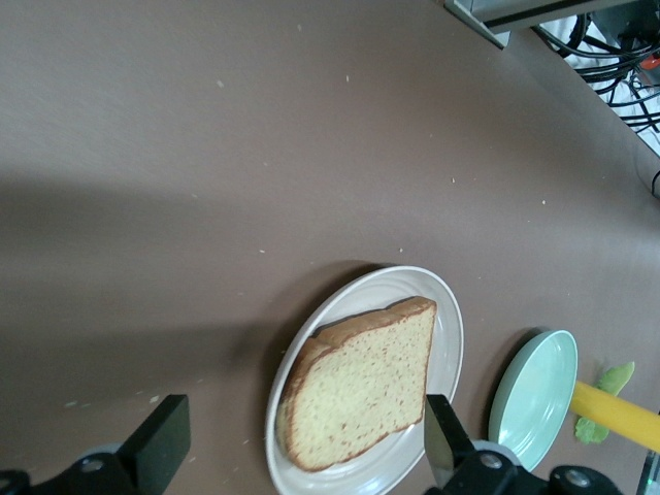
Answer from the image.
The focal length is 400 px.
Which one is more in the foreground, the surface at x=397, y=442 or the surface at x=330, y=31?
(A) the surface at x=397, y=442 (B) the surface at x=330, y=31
B

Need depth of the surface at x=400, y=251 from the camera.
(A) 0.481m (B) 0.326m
B

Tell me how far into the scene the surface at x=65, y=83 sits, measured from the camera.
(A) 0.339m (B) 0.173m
B

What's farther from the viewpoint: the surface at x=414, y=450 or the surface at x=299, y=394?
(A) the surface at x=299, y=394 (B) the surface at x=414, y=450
B

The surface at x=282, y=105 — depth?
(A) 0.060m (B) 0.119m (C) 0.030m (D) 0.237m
D

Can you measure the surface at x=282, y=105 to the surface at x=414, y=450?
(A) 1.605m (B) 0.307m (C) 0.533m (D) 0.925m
B

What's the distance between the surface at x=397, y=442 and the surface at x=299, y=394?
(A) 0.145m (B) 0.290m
A

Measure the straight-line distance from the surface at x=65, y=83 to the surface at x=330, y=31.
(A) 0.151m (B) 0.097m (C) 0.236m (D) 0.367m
A

